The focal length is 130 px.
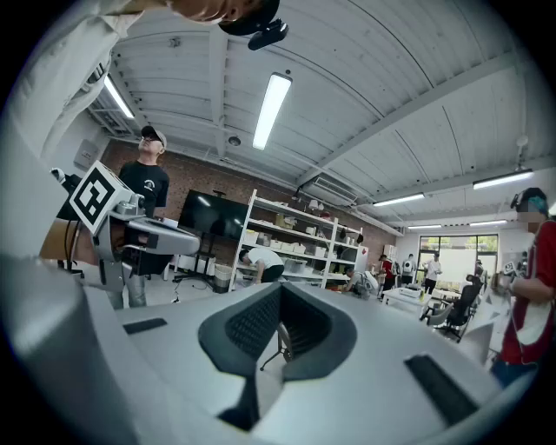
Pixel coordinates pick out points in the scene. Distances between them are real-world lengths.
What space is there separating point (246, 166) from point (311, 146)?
154.5 cm

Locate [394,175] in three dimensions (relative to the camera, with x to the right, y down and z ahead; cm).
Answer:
(223.2, -89.1, 205.2)

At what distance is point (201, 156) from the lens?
2.51m

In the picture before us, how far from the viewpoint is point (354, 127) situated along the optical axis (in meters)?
1.45

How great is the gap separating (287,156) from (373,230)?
13.815ft

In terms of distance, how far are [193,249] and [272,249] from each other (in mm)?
2306

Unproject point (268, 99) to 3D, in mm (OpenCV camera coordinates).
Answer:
(-147, -1196, 1020)

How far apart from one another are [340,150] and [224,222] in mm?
2375

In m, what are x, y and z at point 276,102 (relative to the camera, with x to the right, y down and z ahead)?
(-0.061, -1.175, 1.040)

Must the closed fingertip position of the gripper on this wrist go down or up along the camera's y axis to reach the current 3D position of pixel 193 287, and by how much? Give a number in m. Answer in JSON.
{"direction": "down", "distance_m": 1.129}

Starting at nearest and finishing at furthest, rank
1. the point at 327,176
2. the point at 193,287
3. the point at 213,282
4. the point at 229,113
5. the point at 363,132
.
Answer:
the point at 363,132, the point at 229,113, the point at 193,287, the point at 213,282, the point at 327,176

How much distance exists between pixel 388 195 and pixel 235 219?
3555 millimetres

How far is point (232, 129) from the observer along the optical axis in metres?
2.01

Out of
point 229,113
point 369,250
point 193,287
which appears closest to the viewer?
point 229,113

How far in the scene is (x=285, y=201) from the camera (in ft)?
10.69

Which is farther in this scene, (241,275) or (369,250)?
(369,250)

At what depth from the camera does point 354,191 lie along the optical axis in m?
3.25

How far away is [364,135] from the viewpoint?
1413 millimetres

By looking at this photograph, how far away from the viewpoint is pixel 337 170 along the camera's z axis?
8.586ft

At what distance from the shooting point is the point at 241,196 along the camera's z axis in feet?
9.51

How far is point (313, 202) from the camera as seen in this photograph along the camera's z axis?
111.59 inches

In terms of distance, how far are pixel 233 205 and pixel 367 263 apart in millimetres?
4815

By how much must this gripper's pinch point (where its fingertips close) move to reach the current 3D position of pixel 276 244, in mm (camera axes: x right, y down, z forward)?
(-109, 428, 2384)

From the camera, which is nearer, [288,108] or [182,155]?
[288,108]

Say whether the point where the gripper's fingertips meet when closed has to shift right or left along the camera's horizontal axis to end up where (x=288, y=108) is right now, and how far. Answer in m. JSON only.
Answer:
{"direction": "right", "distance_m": 0.089}

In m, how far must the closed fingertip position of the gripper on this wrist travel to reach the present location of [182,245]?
0.14

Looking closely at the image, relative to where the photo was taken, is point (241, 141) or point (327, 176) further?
point (327, 176)
